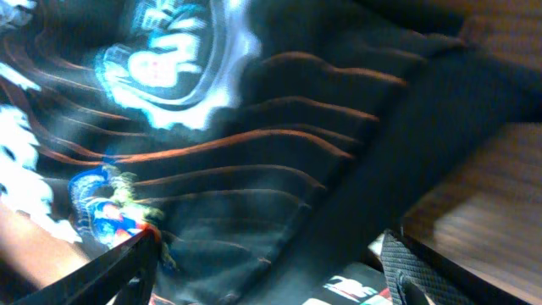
With pixel (449, 146) as zero, what's the depth of pixel (58, 67)? Reply in plain English.
Pixel (58, 67) sits deeper in the scene than pixel (449, 146), by 3.6 centimeters.
What depth does the camera see pixel (179, 193) at? Reply in plain English.
Pixel (179, 193) appears at a camera distance of 10.2 centimeters.
Find the distance between pixel (31, 240) and the camera. Reply in plain English.
Judging by eye, pixel (31, 240) is 26.0 centimeters from the camera.
Distance of pixel (255, 131) relative to pixel (31, 240)? Reply in plain English.
Pixel (31, 240) and pixel (255, 131) are 29.4 centimeters apart.
How much is the distance from pixel (449, 146) to pixel (316, 247)? Reply in plain English.
The Euclidean distance from pixel (449, 146) to pixel (316, 247) measures 5.1 centimeters.
Distance, pixel (348, 102) to pixel (58, 67)? Reply in plain English.
The Euclidean distance from pixel (348, 102) to pixel (58, 67) measures 11.4 centimeters.
From where this photo was taken, how far away is pixel (316, 247)? Reply in plain English.
Pixel (316, 247) is at a depth of 9.4 centimeters.
From this vantage point, how far off is pixel (348, 102)? Reply in plain English.
Looking through the camera, pixel (348, 102) is about 7.7 centimeters away.
